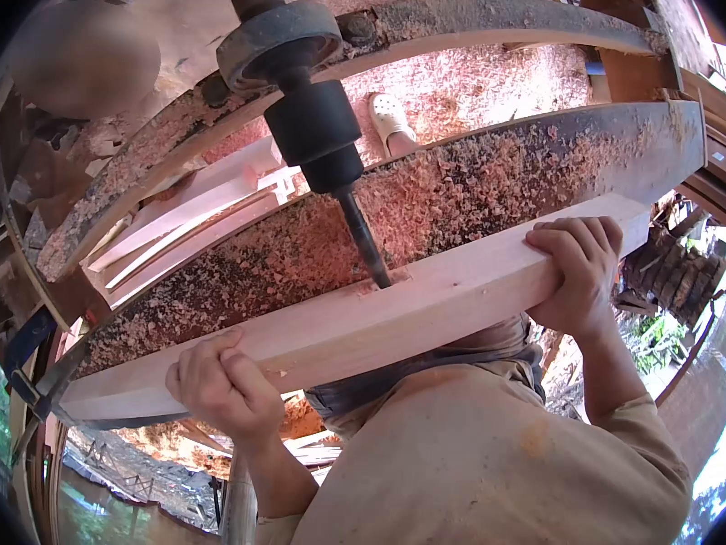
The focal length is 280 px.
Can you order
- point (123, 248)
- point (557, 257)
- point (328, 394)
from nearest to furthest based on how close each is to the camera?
1. point (557, 257)
2. point (328, 394)
3. point (123, 248)

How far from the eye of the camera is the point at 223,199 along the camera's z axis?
61.1 cm

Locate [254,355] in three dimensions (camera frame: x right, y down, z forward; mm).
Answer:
(-97, 74, 229)

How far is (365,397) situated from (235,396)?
0.832ft

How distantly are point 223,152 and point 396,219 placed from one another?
0.72 m

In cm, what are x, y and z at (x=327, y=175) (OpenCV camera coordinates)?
(-2.8, -7.4, 20.3)

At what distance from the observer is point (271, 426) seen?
0.22m

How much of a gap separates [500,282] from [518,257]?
1.38 inches

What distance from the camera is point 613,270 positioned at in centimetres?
19.5

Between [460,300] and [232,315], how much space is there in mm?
246

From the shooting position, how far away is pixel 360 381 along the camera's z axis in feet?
1.30

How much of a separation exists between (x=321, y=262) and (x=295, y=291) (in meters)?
0.04

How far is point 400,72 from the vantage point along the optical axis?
0.67 meters

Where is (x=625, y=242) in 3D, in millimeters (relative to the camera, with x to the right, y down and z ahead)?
(299, -35, 210)

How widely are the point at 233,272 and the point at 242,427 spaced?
157 mm

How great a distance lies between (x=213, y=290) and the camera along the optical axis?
279 mm

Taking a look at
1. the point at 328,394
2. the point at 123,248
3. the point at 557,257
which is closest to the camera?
the point at 557,257

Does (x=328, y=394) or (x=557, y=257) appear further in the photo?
(x=328, y=394)

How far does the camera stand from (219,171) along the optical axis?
0.60 metres

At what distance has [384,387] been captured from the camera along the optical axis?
398 millimetres

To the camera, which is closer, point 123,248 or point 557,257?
point 557,257

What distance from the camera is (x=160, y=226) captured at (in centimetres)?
66.8

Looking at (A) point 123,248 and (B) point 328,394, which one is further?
(A) point 123,248
